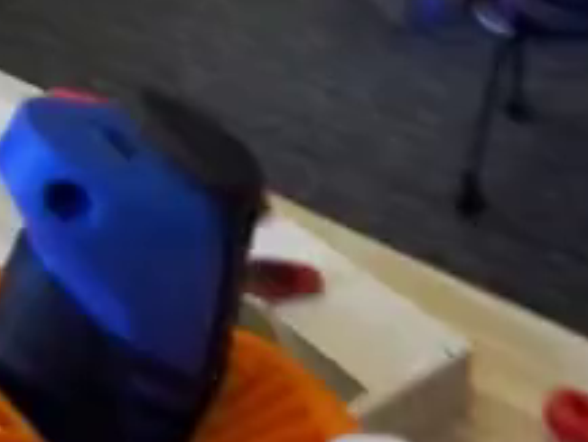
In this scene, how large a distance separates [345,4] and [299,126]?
0.836 meters

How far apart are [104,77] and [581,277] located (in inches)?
62.16

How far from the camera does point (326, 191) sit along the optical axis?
101.32 inches

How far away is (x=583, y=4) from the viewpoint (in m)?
2.209

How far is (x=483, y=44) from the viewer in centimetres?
322.0

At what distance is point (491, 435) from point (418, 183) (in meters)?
1.964

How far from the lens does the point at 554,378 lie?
27.21 inches

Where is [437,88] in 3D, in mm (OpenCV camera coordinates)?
(400, -381, 3000)

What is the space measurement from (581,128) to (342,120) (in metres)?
0.614

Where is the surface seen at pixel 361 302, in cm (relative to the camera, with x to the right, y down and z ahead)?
(4.2, 5.4, 66.7)

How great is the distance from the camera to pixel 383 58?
3159 millimetres

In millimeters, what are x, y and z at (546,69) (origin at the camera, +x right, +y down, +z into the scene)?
(711, -437, 3069)

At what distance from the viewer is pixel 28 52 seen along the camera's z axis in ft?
10.717

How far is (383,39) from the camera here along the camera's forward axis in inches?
128.55

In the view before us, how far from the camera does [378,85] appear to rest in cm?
302.6

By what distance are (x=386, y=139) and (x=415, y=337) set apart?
7.058 ft

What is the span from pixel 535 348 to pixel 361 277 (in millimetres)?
131

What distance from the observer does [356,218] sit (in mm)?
2470
